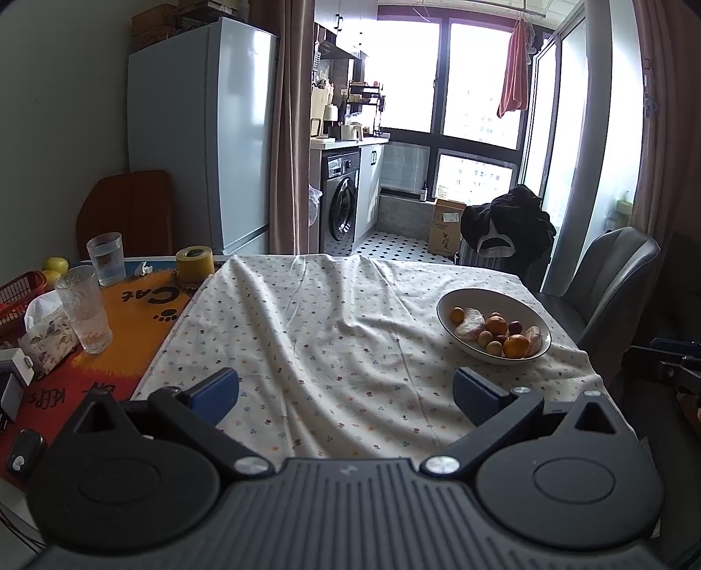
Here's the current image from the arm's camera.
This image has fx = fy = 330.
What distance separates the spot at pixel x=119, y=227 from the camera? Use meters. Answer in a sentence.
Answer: From the lens, the spot at pixel x=119, y=227 is about 0.991 m away.
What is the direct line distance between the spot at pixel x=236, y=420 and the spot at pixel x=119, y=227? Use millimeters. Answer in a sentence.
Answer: The vector from the spot at pixel x=236, y=420 to the spot at pixel x=119, y=227 has a length of 1045 mm.
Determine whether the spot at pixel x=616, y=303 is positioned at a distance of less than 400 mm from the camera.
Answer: no
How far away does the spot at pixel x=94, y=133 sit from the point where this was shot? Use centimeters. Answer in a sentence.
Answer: The spot at pixel x=94, y=133 lies at roughly 89.1 cm from the camera.
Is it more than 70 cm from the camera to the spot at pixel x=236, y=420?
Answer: no
